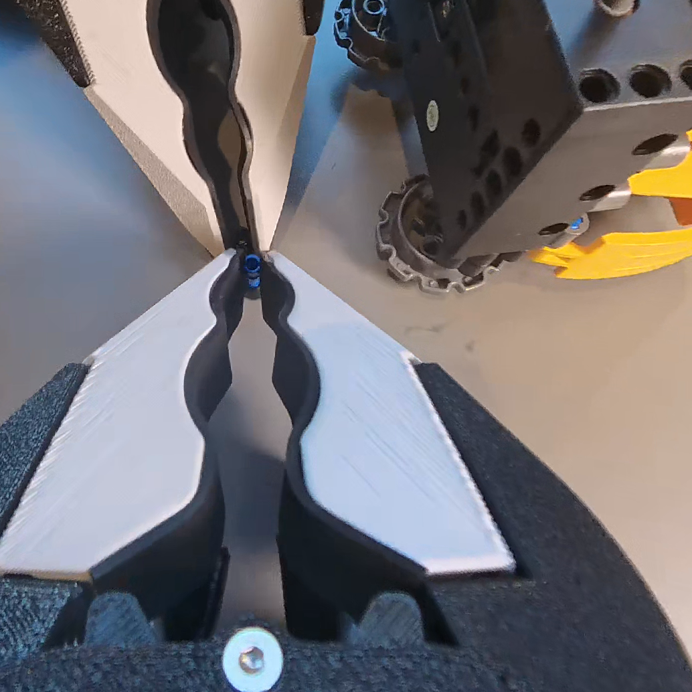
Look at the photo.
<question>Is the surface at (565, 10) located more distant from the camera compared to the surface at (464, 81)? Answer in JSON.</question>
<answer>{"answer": false}</answer>
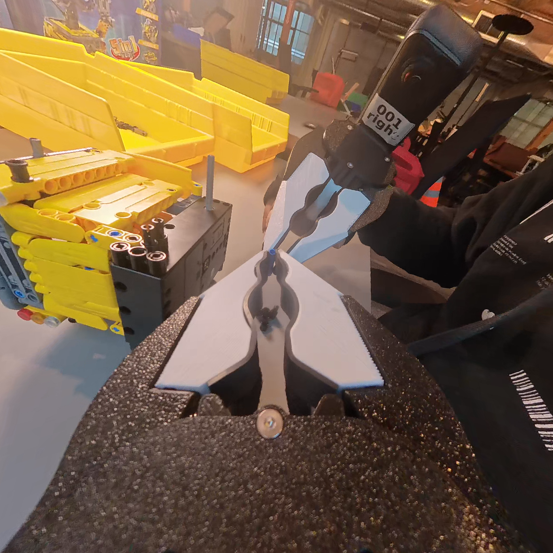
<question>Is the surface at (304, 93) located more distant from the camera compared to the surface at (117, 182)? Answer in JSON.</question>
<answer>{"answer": true}</answer>
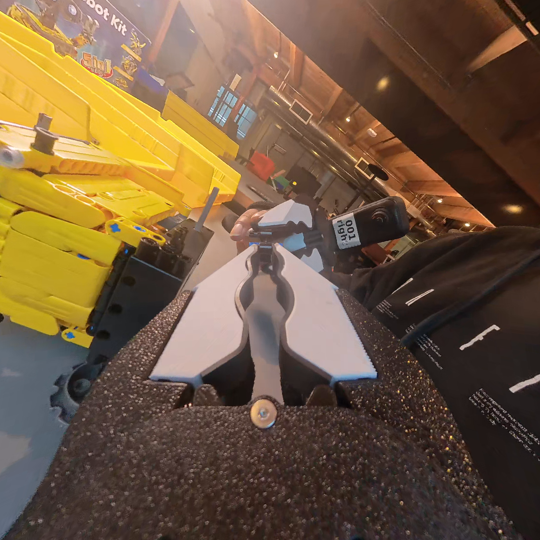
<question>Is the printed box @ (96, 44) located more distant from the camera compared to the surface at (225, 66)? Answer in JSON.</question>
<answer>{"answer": false}</answer>
